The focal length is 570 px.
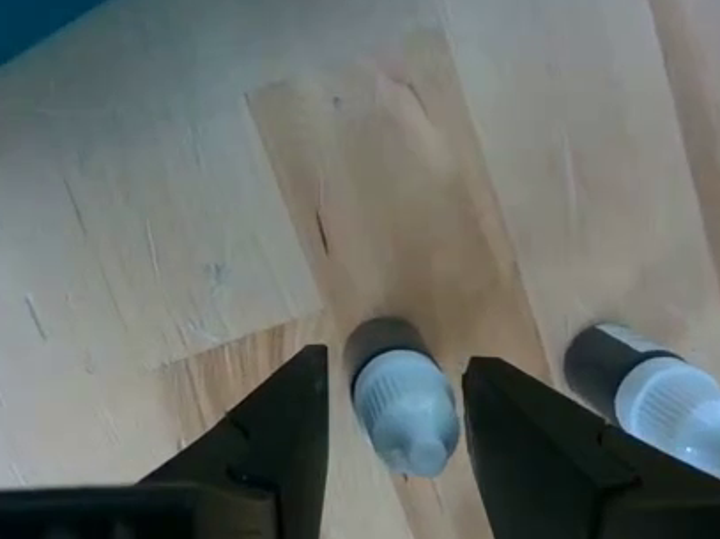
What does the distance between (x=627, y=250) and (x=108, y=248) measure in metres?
0.11

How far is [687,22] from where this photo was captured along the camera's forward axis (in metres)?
0.12

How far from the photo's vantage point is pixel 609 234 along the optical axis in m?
0.13

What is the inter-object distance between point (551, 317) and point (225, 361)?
74 millimetres

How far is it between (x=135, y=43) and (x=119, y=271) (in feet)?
0.15

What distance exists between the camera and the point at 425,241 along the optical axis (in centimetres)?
12.5

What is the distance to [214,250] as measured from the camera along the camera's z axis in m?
0.12

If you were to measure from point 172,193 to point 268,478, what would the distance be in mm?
77

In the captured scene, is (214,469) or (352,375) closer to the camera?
(214,469)

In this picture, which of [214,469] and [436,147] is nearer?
[214,469]

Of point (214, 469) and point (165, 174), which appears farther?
point (165, 174)

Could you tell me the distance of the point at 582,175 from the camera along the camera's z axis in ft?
0.41

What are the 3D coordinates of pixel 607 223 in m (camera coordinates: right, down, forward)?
(0.055, -0.010, 0.128)

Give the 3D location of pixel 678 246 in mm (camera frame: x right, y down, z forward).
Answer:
(72, -5, 131)

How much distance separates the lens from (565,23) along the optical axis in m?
0.12

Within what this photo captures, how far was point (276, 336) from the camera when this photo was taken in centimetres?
12.6

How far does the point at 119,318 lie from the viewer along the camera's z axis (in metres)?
0.12

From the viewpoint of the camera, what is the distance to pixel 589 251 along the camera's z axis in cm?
12.9

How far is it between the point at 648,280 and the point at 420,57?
0.236ft

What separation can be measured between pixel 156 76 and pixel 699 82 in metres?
0.12

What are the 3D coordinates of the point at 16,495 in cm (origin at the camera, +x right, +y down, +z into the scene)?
(-2.1, 1.4, 3.4)
